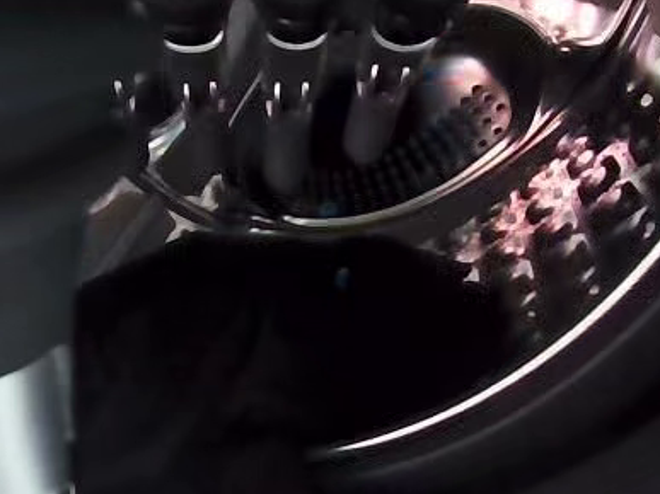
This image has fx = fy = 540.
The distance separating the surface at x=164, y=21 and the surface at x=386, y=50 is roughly 5.1cm.
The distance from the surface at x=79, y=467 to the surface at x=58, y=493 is 6.4cm.
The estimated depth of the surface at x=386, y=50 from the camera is 13.6cm.
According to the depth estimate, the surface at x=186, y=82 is 14.2cm from the camera.
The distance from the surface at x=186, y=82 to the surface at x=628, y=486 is 15.1cm.
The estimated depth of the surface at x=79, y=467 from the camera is 13.0cm.
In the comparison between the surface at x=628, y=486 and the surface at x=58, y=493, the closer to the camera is the surface at x=58, y=493.
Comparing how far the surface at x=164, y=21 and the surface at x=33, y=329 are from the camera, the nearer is the surface at x=33, y=329.
